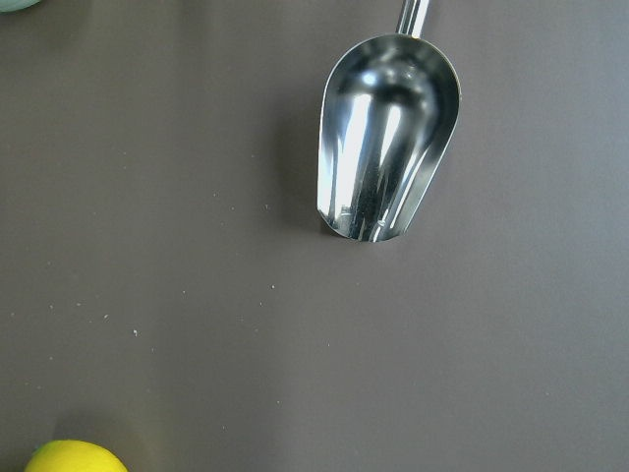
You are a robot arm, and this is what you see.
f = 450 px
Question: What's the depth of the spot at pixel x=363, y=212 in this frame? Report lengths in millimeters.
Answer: Approx. 341 mm

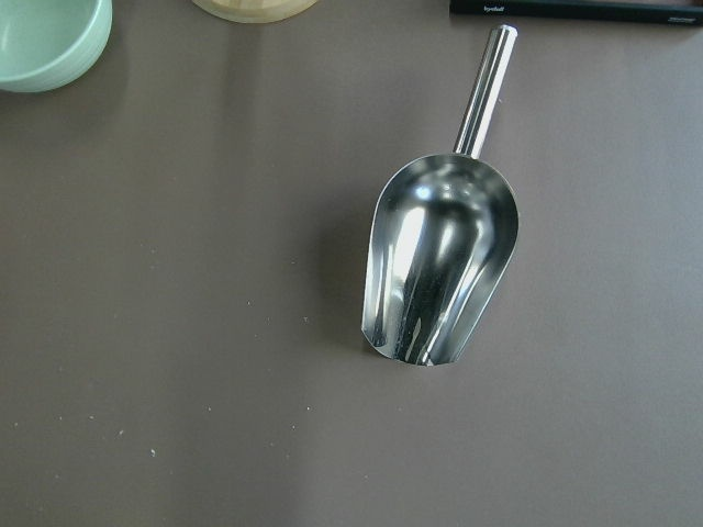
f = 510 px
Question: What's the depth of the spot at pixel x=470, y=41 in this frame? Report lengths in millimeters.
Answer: Approx. 400 mm

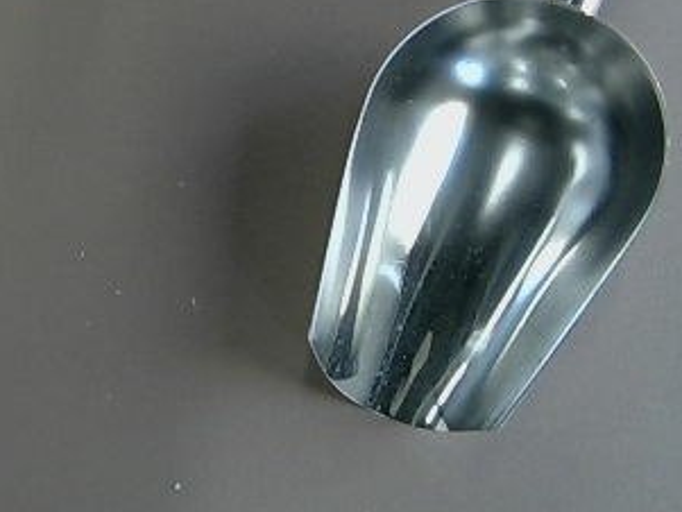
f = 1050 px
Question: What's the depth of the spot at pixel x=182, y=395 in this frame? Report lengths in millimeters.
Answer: Approx. 364 mm

